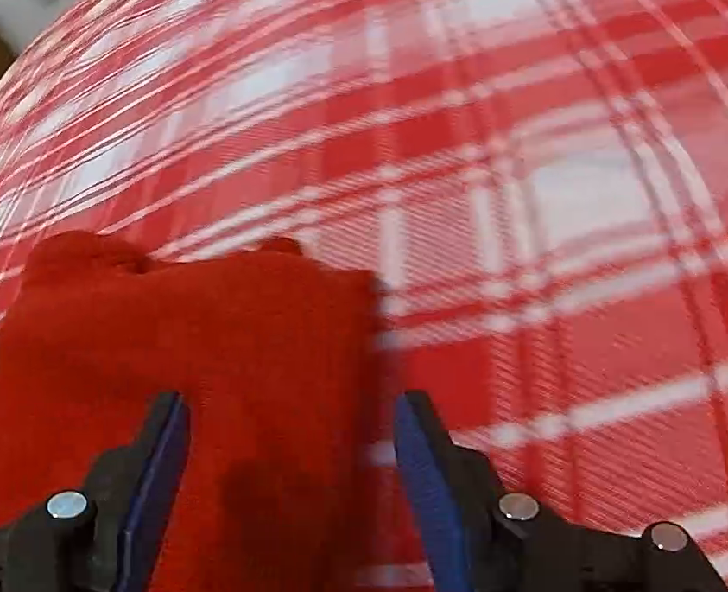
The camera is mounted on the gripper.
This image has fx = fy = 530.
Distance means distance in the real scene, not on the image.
From pixel (217, 102), how far is pixel (312, 413)? A rough figure will do. Answer: 26 centimetres
Give me the range from the camera to pixel (555, 93). A rough figure will do. Answer: 22 centimetres
is pixel (217, 102) more distant from the lens than pixel (199, 49) Answer: No
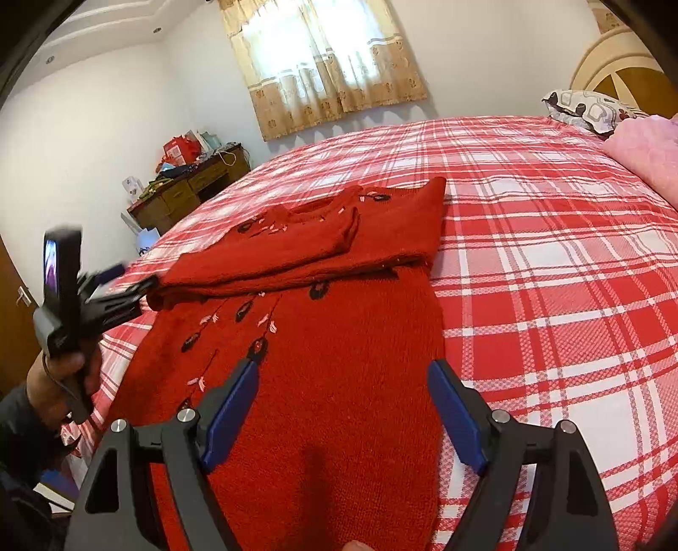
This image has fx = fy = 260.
From pixel (434, 79), how far is pixel (262, 310)? A rough figure will do. Answer: 212 centimetres
Give me the range from the camera to pixel (434, 79). A rough figure will do. Answer: 137 centimetres
is pixel (407, 102) more distant from the lens than pixel (262, 310) Answer: Yes
